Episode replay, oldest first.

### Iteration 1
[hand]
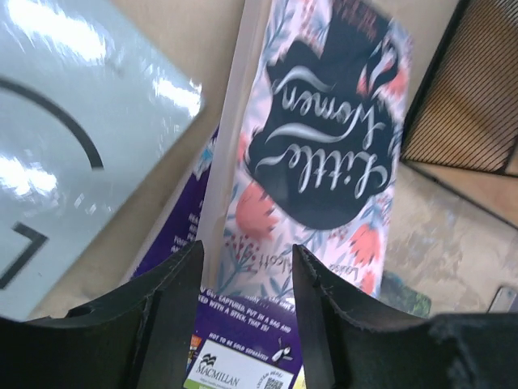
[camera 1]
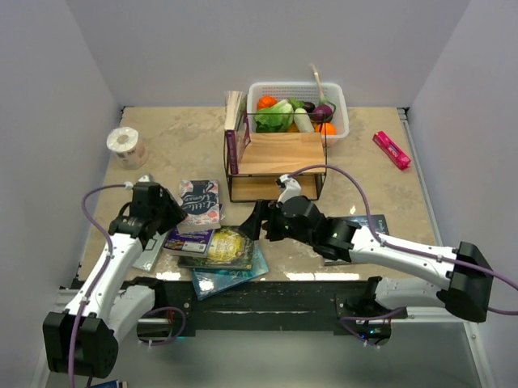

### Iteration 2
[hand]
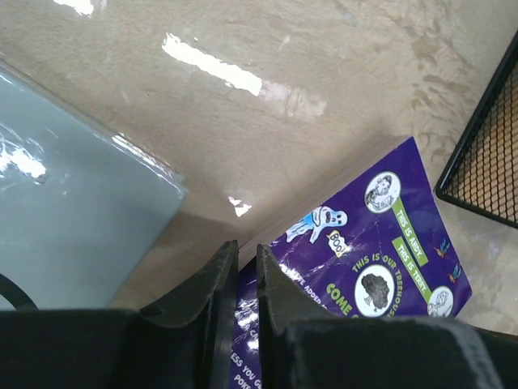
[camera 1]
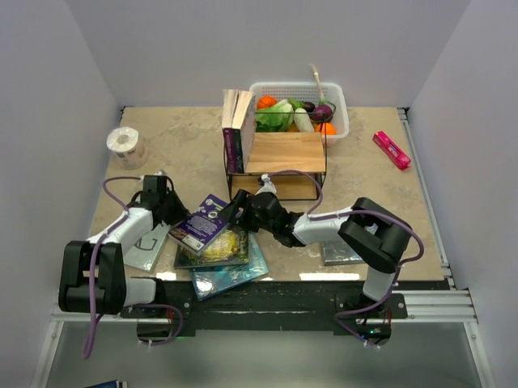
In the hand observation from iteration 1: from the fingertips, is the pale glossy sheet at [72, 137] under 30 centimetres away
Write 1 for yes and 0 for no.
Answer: 1
